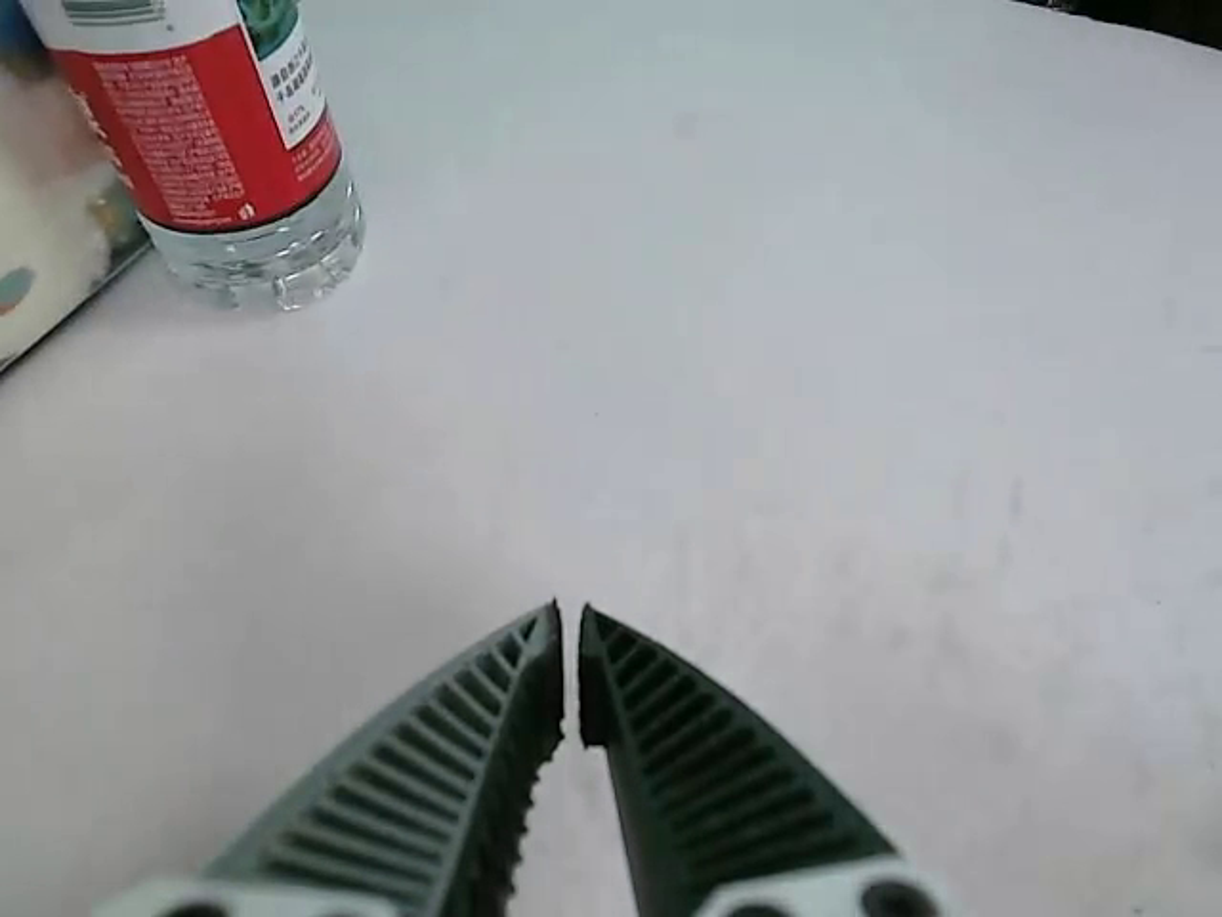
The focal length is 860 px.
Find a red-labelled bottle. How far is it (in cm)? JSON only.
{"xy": [228, 134], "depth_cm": 19.7}
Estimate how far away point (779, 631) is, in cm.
18.7
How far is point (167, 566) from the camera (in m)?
0.195
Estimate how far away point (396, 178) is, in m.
0.256
